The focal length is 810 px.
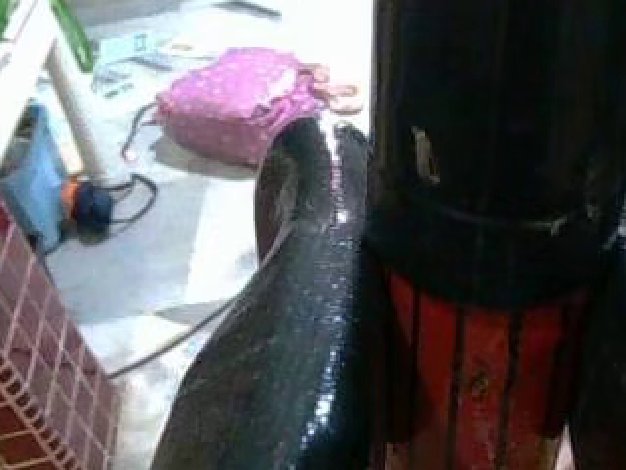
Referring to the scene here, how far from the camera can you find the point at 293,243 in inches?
2.94

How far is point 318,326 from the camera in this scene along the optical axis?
64mm

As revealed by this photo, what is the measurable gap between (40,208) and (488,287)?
1.33 meters

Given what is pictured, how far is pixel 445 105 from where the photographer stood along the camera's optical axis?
6.1 cm

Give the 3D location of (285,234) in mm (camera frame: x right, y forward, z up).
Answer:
(-3, 79, 0)

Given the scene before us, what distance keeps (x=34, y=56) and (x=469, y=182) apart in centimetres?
122.5

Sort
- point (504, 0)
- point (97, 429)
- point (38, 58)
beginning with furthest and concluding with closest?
point (38, 58)
point (97, 429)
point (504, 0)

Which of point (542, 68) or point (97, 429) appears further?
point (97, 429)

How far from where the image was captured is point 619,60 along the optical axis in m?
0.06

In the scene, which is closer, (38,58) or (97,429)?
(97,429)

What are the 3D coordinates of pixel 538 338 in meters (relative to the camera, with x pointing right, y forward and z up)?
(0.020, 0.071, -0.009)

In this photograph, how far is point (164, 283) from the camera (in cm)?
124.4

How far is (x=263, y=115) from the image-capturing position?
1332 millimetres

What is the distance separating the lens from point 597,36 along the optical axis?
0.189 ft

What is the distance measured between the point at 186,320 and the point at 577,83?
114.4 centimetres

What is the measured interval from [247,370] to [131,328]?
1.16m

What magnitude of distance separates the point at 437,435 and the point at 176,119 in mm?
1377

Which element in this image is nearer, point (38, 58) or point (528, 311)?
point (528, 311)

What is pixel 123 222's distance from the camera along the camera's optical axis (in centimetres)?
137.7

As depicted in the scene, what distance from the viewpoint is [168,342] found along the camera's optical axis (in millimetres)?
1155

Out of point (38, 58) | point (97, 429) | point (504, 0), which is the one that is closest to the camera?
point (504, 0)

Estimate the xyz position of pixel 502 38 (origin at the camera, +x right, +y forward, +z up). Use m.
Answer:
(0.014, 0.058, 0.015)
